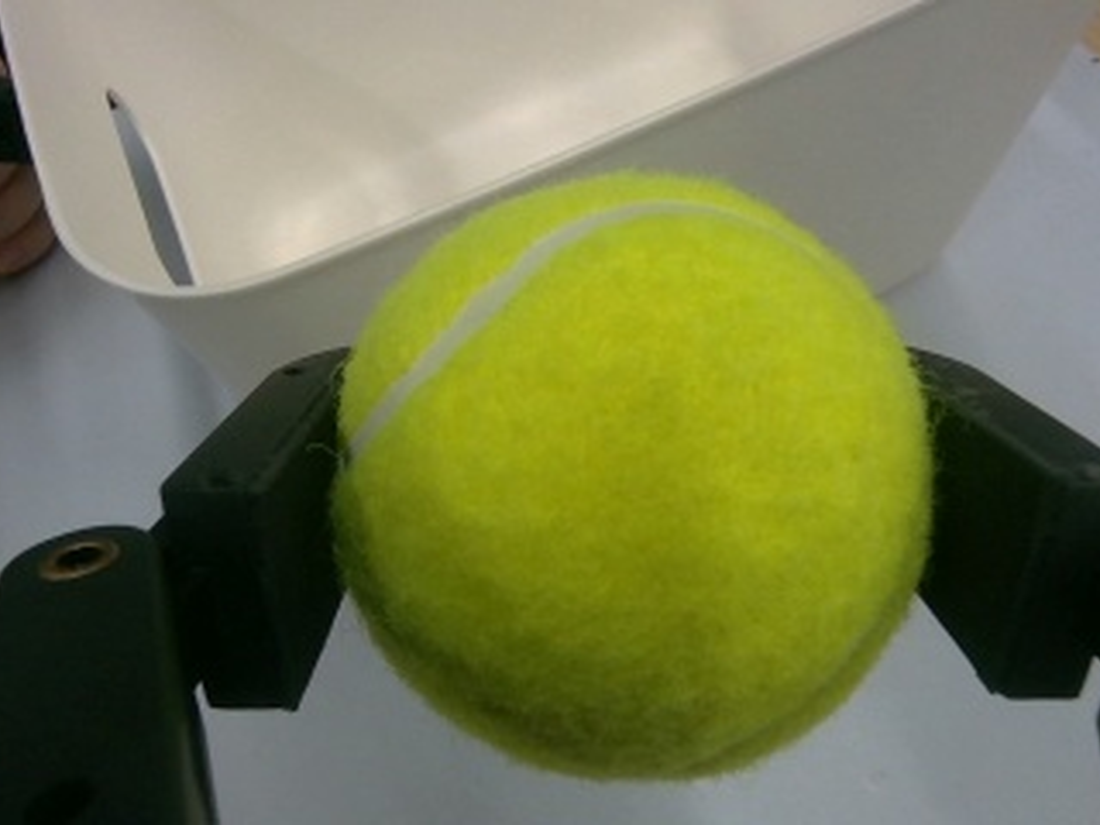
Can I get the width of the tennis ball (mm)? About 65 millimeters across.
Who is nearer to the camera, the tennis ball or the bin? It's the tennis ball.
